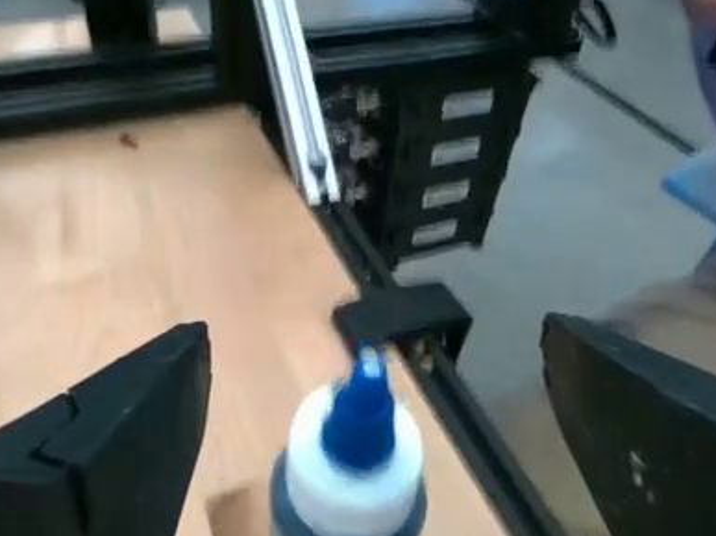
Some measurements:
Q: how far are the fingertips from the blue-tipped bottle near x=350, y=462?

0.025 m

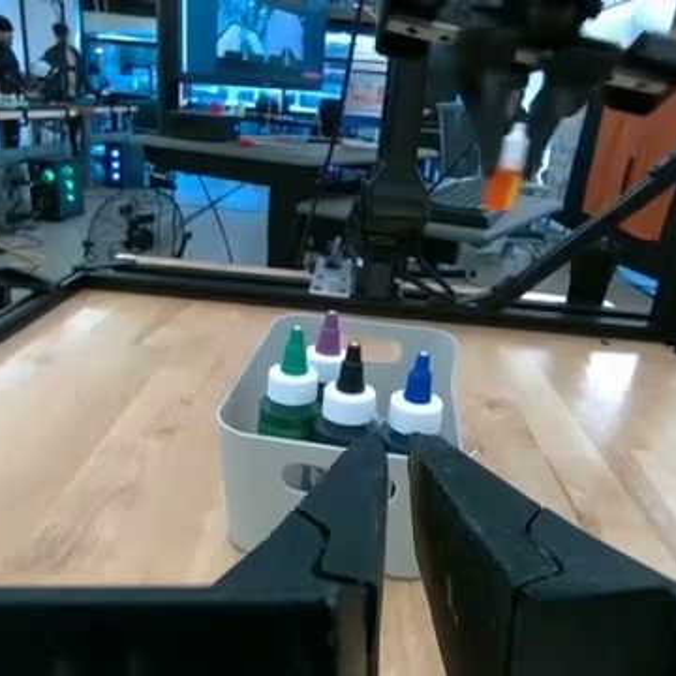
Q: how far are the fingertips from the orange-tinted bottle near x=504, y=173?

0.276 m

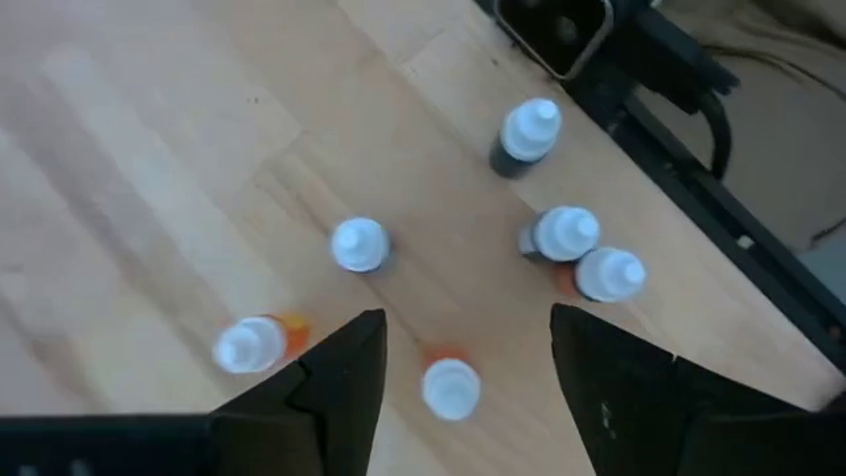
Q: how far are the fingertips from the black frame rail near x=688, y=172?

0.124 m

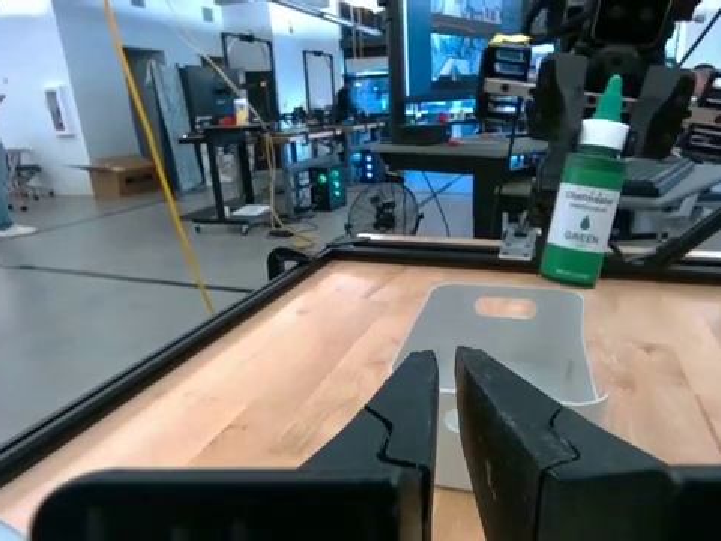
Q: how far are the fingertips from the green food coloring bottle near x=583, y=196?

0.202 m

